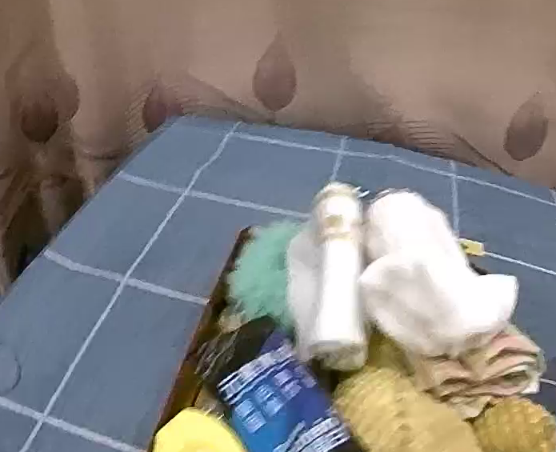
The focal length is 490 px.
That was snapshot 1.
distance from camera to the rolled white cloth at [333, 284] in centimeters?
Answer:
21.2
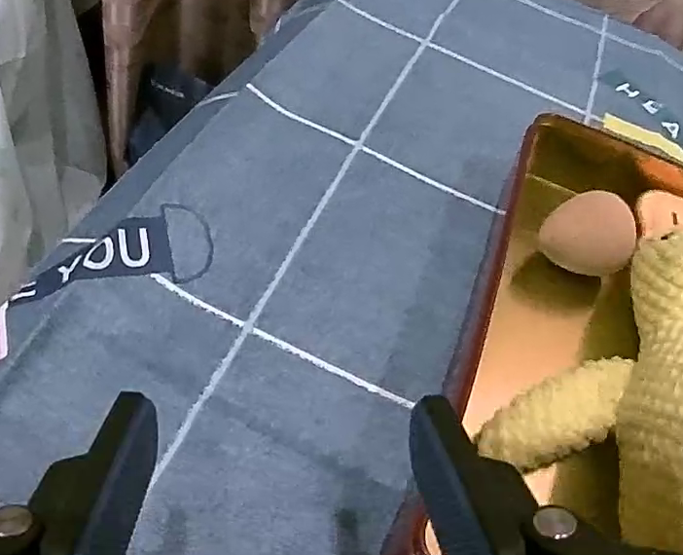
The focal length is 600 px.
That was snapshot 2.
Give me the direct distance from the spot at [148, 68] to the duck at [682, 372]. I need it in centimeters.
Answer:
63.8
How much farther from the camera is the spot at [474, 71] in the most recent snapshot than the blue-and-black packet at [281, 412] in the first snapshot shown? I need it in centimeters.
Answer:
19.1
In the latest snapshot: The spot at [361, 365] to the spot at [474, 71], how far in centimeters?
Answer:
23.5
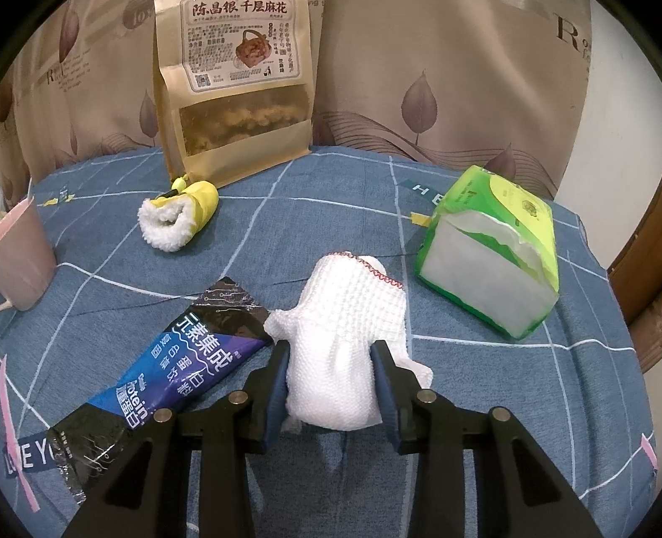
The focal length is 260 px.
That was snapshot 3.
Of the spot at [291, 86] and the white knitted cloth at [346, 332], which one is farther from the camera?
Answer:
spot at [291, 86]
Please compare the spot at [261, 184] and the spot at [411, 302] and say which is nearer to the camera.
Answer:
spot at [411, 302]
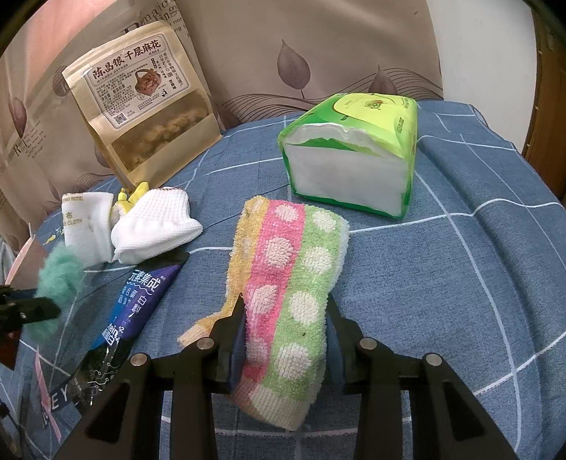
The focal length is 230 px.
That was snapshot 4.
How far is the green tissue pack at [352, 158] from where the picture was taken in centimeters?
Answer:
13.3
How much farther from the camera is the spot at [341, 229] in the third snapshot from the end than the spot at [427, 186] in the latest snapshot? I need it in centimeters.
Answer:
12.2
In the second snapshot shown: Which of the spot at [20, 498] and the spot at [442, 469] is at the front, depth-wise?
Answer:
spot at [442, 469]
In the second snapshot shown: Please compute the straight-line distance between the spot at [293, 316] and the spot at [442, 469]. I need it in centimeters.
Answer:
17.1
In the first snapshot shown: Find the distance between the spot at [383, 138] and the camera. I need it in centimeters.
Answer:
55.6
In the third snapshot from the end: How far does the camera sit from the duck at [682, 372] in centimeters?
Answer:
19.9
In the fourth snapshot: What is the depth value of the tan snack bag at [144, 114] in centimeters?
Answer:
23.5
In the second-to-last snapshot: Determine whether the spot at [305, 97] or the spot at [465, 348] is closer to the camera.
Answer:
spot at [465, 348]
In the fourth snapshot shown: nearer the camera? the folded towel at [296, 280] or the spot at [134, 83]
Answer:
folded towel at [296, 280]
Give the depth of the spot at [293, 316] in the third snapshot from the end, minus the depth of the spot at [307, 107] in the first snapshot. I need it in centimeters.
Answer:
-29.5
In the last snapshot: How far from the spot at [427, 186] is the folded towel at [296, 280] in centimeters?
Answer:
15.3
